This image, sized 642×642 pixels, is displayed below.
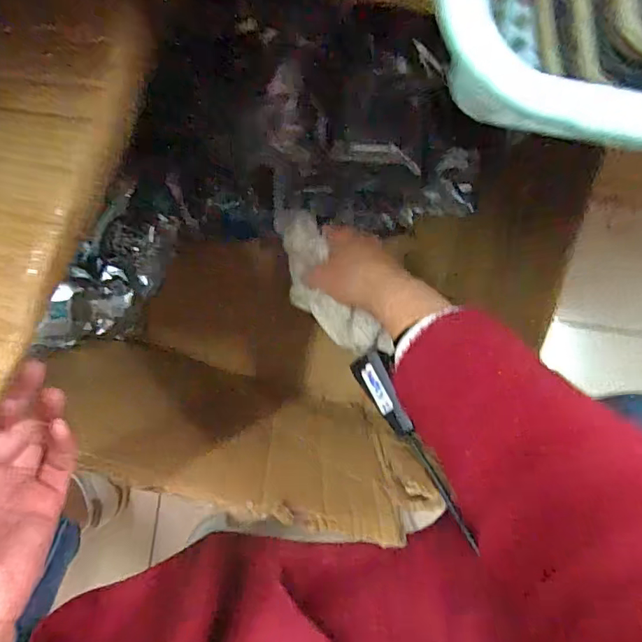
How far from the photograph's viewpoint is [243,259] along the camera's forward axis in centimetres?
68.9

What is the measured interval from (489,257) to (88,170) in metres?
0.541

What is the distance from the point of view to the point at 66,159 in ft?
0.838

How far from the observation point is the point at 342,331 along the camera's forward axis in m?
0.439

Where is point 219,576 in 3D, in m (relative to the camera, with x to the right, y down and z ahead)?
(-0.091, 0.231, 0.450)

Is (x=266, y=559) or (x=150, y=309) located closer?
(x=266, y=559)

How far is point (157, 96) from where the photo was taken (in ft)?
2.003

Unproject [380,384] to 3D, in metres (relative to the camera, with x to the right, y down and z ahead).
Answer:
(0.046, 0.049, 0.381)

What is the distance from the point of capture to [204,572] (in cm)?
45.3

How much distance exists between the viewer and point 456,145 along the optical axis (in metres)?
0.659

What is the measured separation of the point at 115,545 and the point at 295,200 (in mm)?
519

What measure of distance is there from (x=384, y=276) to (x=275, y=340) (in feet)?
1.051

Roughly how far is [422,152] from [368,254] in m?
0.312

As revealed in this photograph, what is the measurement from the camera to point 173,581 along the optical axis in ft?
1.453

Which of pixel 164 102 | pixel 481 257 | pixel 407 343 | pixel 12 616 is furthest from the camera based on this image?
pixel 481 257

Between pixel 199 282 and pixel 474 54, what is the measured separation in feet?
1.866

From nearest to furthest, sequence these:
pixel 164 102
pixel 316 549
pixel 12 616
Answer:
pixel 12 616 < pixel 316 549 < pixel 164 102

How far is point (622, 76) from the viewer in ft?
0.629

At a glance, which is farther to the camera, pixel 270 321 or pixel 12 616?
pixel 270 321

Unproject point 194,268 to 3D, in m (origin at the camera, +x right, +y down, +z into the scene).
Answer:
(-0.174, -0.071, 0.680)

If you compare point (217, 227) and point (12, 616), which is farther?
point (217, 227)

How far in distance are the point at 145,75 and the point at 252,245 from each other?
24.0 centimetres

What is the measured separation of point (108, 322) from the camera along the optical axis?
61.3cm
